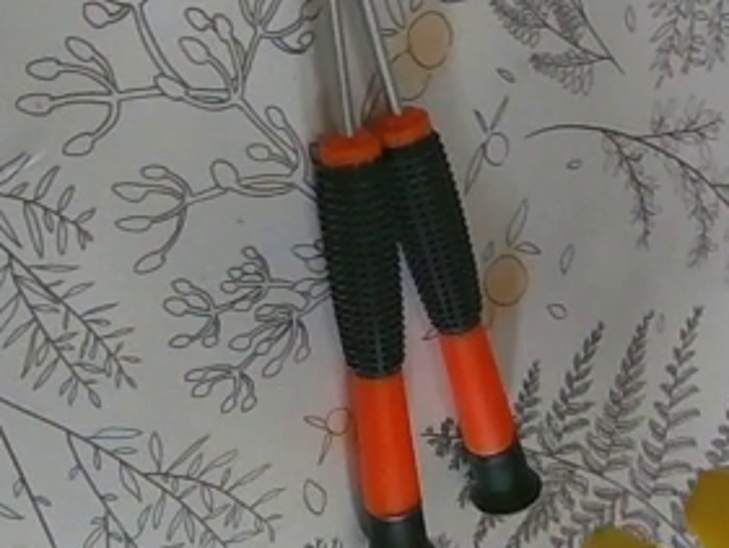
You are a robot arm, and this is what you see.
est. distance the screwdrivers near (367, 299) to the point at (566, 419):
83 millimetres
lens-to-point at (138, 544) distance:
186 millimetres
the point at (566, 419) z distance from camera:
246 millimetres
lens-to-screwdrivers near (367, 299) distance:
185 millimetres
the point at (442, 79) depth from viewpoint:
193 millimetres
